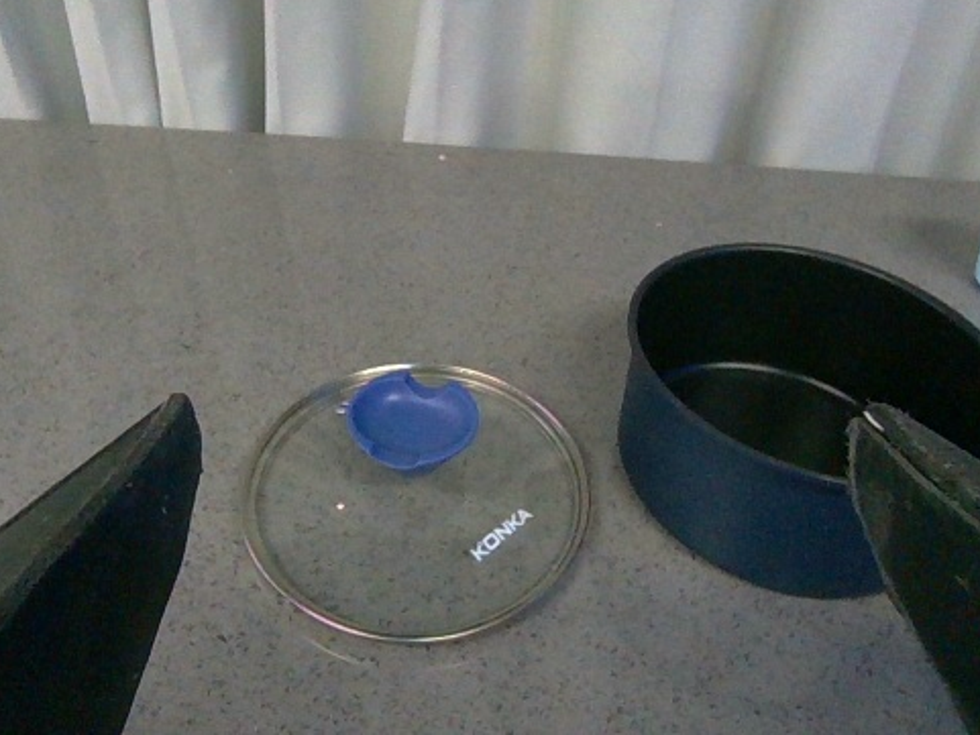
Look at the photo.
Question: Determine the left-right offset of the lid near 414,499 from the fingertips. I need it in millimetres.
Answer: Probably 22 millimetres left.

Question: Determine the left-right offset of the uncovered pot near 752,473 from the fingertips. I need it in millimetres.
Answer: Probably 115 millimetres right.

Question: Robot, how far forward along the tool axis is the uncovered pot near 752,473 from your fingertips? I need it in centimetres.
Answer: That'd be 15.8 centimetres.

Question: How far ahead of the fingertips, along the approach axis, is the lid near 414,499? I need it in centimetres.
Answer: Estimated 20.8 centimetres.

